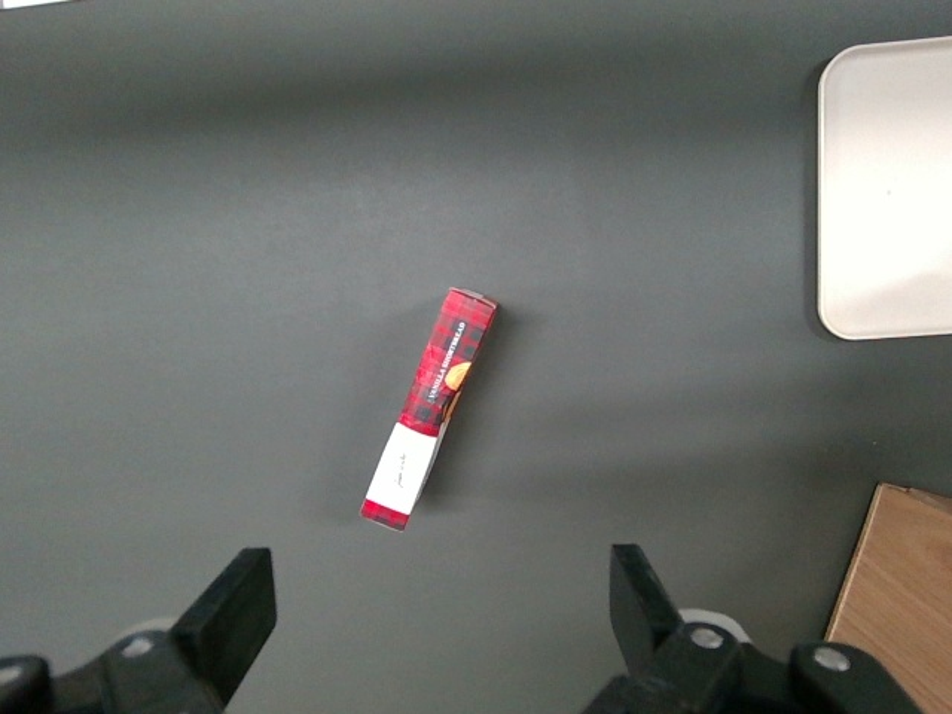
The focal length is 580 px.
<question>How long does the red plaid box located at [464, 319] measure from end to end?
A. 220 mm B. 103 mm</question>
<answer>A</answer>
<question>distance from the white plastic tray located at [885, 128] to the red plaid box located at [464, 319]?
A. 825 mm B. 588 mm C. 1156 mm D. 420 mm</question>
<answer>D</answer>
